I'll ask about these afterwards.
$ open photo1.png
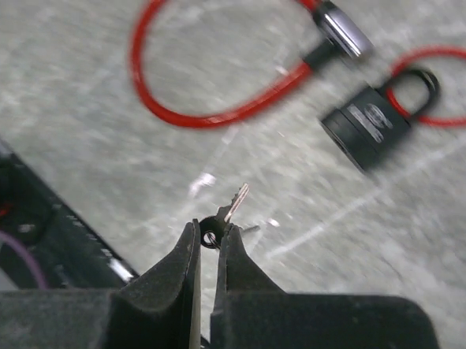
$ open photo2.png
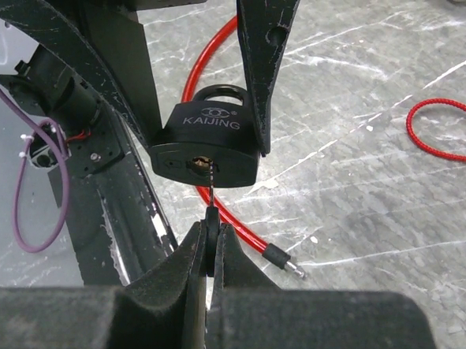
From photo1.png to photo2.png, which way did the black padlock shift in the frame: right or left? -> left
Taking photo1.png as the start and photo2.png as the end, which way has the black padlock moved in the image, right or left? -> left
